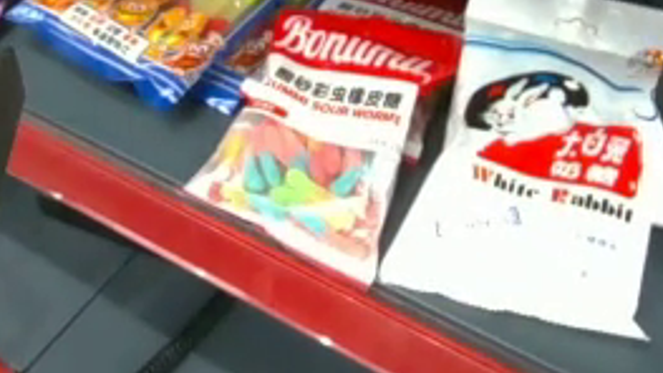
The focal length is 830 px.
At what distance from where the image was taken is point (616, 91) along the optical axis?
509mm

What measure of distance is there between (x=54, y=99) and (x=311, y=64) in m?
0.182

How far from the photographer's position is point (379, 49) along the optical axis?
0.528 metres

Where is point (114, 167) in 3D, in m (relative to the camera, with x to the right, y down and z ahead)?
(-0.140, -0.012, 0.531)

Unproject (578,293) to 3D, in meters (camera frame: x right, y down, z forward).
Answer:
(0.131, 0.056, 0.459)

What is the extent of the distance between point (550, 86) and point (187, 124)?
0.232 metres

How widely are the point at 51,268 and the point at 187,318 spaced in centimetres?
17.6

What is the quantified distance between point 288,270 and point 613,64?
0.239 m

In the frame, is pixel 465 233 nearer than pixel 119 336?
Yes

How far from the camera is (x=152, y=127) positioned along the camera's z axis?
1.789ft

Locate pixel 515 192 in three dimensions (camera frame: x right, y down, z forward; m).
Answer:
(0.103, 0.003, 0.478)

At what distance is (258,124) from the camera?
521 millimetres

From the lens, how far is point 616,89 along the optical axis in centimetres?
51.0

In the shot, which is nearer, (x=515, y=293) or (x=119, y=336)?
(x=515, y=293)

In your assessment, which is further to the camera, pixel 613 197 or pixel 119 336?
pixel 119 336

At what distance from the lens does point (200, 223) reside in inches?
19.85

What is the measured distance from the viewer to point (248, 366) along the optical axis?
2.907ft

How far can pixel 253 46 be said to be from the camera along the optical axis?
1.907 feet

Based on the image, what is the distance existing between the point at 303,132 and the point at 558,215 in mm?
155

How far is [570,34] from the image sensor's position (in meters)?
0.536

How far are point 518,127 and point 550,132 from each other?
19 mm
